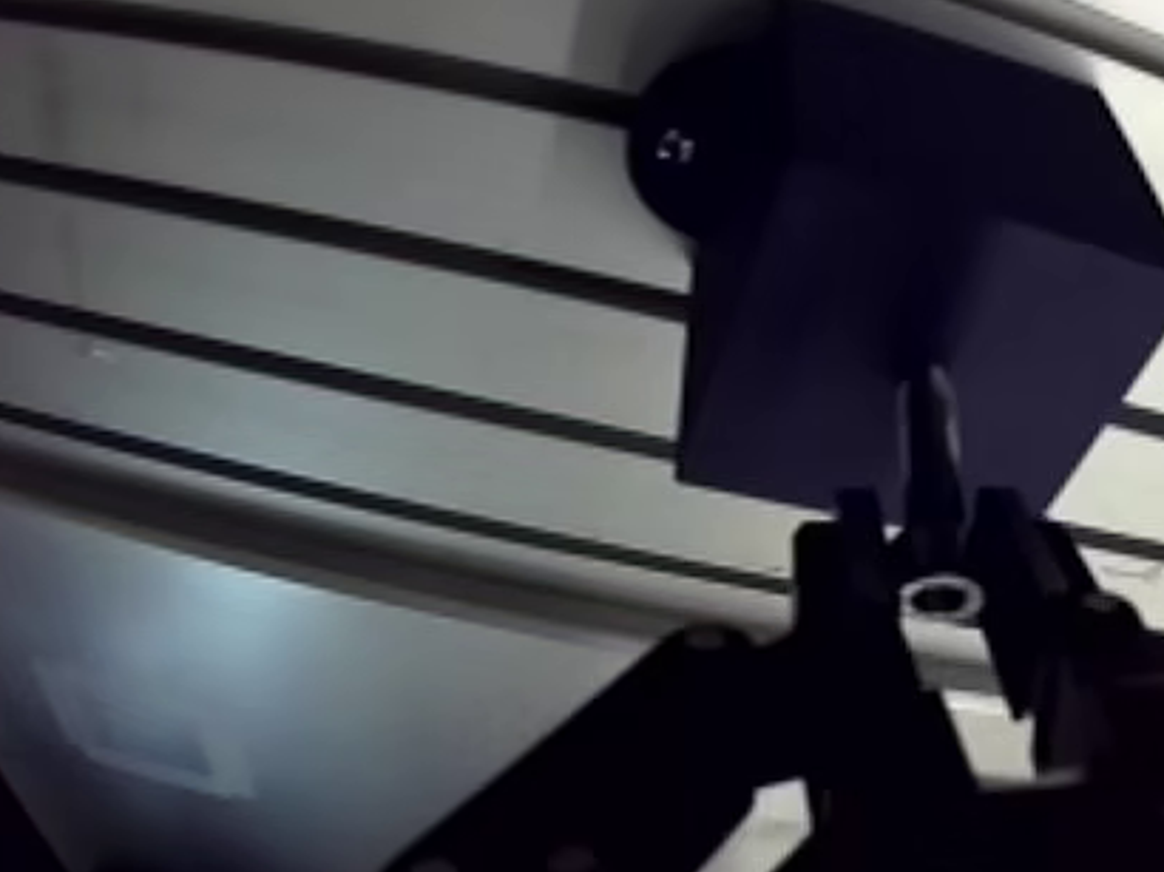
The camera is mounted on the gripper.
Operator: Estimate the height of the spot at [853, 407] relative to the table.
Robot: 70 mm
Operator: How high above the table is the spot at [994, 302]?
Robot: 70 mm
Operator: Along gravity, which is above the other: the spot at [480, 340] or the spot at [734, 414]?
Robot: The spot at [734, 414]
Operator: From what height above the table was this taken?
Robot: 212 mm
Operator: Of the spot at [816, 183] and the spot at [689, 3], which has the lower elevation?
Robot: The spot at [689, 3]
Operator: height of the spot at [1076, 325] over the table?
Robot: 69 mm
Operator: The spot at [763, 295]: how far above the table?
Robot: 70 mm
